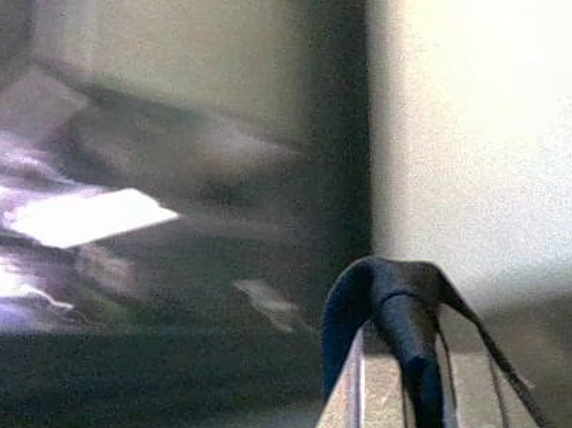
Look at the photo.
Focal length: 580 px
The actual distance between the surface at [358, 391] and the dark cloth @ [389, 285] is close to 2.5 centimetres.
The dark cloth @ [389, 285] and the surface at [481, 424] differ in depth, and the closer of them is the surface at [481, 424].
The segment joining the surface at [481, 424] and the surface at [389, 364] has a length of 1.6 centimetres.
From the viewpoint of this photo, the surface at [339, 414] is 7.5 centimetres away.
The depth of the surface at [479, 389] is 7.4 centimetres.
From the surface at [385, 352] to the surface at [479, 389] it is 1.5 centimetres.
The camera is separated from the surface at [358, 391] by 7.7 centimetres.
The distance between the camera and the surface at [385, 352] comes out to 8.4 centimetres.
